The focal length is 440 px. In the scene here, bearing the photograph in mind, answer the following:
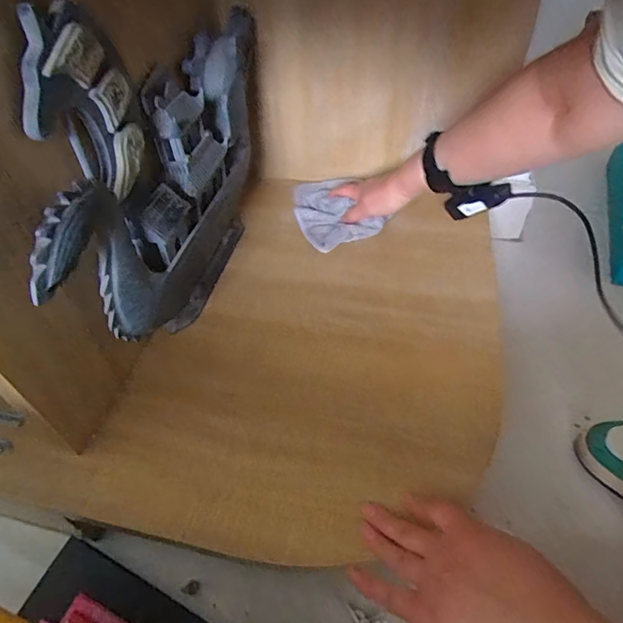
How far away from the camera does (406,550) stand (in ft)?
1.061

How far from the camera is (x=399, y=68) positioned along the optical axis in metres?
0.609

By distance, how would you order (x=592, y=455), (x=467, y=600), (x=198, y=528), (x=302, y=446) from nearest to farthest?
(x=467, y=600)
(x=198, y=528)
(x=302, y=446)
(x=592, y=455)

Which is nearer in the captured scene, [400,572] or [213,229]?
[400,572]

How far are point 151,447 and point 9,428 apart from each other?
0.164 meters

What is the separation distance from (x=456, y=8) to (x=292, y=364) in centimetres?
44.7

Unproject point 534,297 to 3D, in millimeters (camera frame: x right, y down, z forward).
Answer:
(349, -21, 714)

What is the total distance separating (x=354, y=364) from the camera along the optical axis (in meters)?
0.481

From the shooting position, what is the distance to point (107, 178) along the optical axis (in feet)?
1.276

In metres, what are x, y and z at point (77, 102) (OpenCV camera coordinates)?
(-0.187, -0.167, 0.348)

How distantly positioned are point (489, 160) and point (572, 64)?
0.365ft

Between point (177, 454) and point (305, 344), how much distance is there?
0.179 m

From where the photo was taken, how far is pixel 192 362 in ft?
1.613

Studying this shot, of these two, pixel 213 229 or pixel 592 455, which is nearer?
pixel 592 455

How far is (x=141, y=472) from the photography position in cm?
40.7

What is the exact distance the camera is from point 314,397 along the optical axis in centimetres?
45.4

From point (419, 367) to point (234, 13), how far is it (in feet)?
1.700

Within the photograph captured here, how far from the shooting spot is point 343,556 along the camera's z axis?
1.151 ft

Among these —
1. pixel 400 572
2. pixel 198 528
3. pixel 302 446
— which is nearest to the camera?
pixel 400 572

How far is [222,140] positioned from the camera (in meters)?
0.552

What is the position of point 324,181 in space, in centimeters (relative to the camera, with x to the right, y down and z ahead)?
(2.0, -21.2, 73.0)

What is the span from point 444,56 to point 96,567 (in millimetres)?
712
